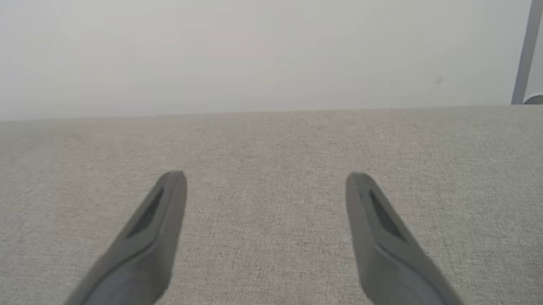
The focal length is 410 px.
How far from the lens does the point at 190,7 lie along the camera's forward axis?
1.882ft

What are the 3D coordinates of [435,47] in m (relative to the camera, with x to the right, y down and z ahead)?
(0.229, -0.146, 0.558)

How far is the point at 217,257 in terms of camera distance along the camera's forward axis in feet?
0.90

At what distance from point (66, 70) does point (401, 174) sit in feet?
1.88

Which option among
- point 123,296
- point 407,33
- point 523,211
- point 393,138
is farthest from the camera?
point 407,33

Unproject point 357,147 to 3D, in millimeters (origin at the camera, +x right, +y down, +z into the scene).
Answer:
(77, -5, 365)

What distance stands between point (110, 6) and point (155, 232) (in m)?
0.59

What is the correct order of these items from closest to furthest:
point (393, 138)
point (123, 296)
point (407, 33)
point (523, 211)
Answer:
1. point (123, 296)
2. point (523, 211)
3. point (393, 138)
4. point (407, 33)

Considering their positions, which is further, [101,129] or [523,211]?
[101,129]

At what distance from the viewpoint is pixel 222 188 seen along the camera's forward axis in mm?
331

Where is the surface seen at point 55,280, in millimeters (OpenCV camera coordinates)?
(-143, 85, 273)

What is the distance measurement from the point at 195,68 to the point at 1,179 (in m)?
0.32

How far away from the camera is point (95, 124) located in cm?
47.1

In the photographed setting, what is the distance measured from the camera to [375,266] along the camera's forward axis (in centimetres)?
8.6

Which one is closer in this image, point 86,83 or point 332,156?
point 332,156

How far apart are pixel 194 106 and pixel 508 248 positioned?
0.51m

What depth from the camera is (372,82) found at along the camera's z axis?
602 mm

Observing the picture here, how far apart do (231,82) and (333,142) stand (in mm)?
302

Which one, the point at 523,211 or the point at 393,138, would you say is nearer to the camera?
the point at 523,211

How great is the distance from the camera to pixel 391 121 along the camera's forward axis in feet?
1.32

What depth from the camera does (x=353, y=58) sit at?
0.58 metres

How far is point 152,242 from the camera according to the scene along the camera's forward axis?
0.285 ft

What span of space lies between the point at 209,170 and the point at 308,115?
0.430ft
